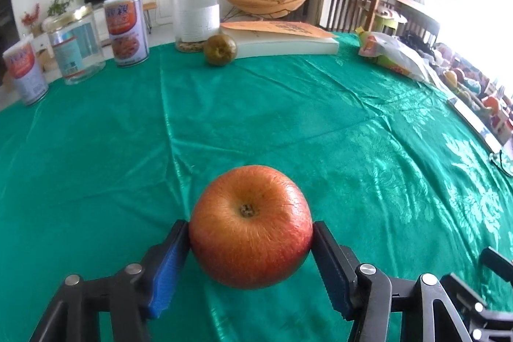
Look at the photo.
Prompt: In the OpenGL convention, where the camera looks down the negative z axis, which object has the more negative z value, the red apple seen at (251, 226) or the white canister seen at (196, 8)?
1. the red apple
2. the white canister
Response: 2. the white canister

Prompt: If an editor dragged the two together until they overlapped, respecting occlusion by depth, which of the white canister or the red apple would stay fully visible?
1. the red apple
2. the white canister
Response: 1. the red apple

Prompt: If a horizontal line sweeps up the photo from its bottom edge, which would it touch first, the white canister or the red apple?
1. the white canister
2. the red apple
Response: 2. the red apple

